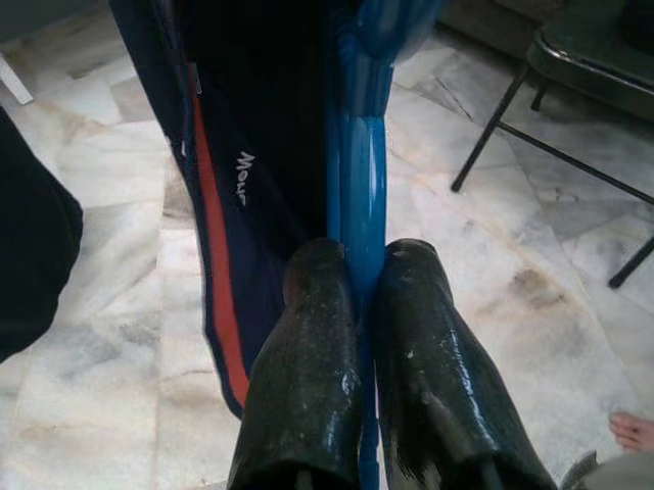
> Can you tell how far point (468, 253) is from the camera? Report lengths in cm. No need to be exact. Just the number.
93
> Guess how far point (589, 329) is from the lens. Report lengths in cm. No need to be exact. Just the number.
83
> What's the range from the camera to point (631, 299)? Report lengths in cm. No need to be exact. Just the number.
86
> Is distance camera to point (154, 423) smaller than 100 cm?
Yes.
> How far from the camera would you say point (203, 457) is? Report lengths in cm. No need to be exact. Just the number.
73
